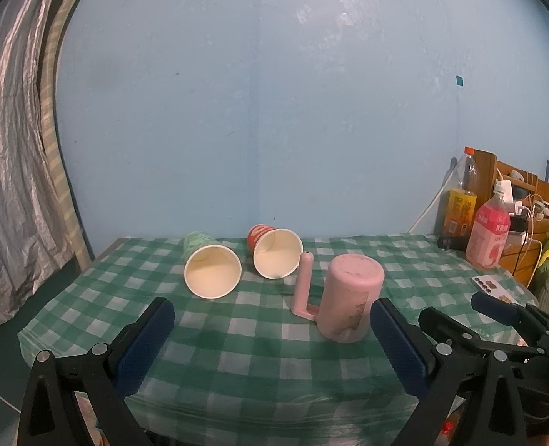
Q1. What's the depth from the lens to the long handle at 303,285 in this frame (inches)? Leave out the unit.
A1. 11.7

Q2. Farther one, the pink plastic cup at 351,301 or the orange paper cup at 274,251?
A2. orange paper cup

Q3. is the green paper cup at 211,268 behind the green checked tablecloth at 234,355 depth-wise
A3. Yes

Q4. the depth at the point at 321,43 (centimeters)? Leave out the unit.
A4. 40.7

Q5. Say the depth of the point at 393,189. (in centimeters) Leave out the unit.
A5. 54.1

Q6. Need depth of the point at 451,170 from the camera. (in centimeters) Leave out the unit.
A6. 52.8

